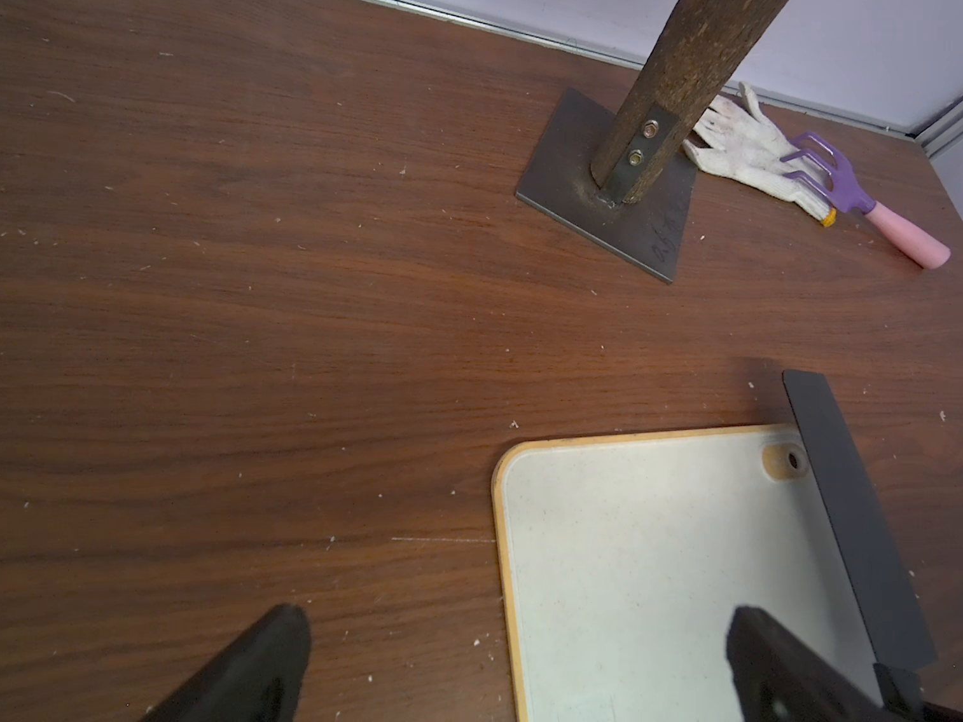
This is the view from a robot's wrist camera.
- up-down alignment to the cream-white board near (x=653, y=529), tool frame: 11.4 centimeters down.
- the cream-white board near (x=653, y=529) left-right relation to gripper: Right.
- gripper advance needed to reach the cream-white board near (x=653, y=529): 12.8 centimeters.
